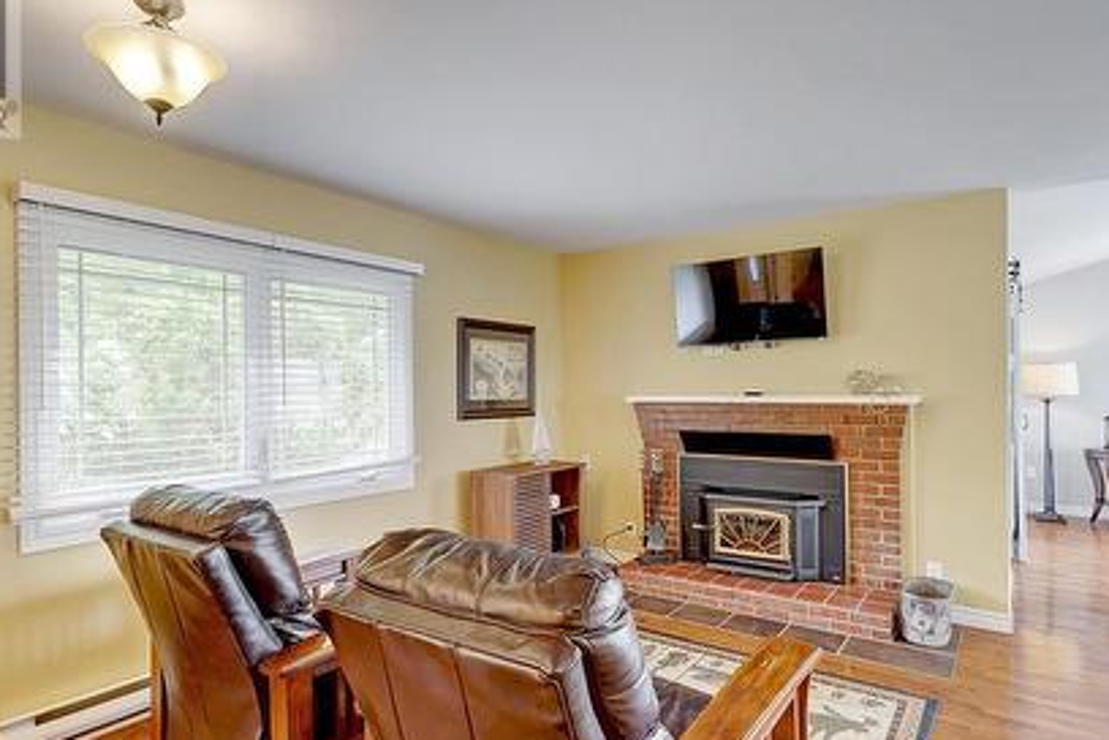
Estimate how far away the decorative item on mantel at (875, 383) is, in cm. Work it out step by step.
Edge pixels: (846, 383), (903, 383)
Real size ≈ 32.8 cm
Size in the image = 903 - 846 = 57 px
Focal length ≈ 640 px
Distance from the camera = focal length · real size / size in the image = 640 · 32.8 / 57 = 368.3 cm
